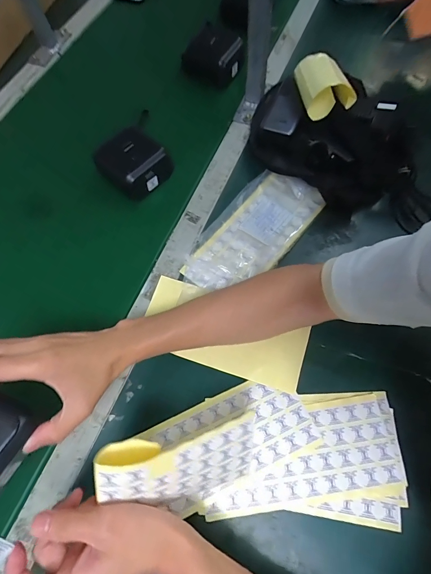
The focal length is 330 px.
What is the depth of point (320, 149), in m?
0.456
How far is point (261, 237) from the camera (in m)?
0.452
